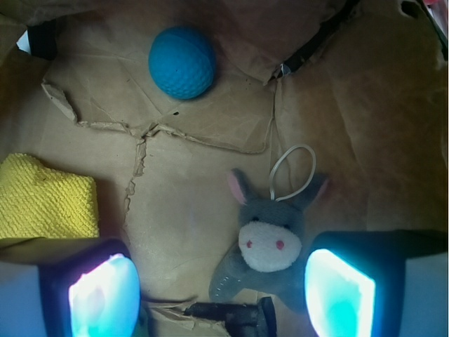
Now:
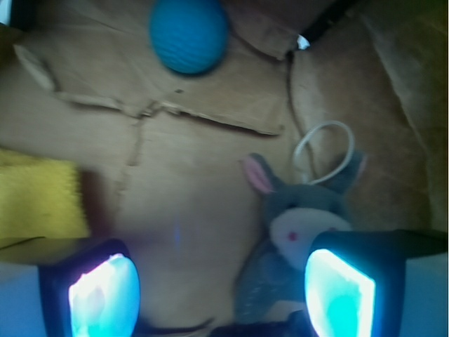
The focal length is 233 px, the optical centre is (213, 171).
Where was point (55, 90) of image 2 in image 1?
[77, 120]
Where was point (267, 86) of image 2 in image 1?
[254, 107]
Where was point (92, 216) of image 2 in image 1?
[107, 214]
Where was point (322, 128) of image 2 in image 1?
[299, 147]
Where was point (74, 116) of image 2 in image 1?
[94, 136]
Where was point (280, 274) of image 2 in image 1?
[241, 269]
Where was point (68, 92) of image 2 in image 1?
[87, 121]
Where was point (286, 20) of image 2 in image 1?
[270, 51]
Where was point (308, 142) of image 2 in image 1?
[285, 160]
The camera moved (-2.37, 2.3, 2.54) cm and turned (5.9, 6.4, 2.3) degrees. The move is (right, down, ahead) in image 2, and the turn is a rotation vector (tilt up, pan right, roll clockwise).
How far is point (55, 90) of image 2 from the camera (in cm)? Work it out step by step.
In image 1: (77, 120)
Lens distortion: too large to triangulate
Depth ~ 10.0 cm
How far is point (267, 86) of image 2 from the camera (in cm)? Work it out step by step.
In image 1: (254, 107)
Lens distortion: small
Without the rotation = (254, 107) rotated by (-5.9, -6.4, -2.3) degrees = (225, 132)
Parallax in y = 132 - 86 = 46 px
Pixels from centre = 132 - 171 = -39 px
Depth = (focal length * move down - pixels from centre * move ahead) / parallax = (233 * 2.3 - (-39) * 2.54) / 46 = (535.9 - (-99.06)) / 46 = 634.96 / 46 = 13.8 cm
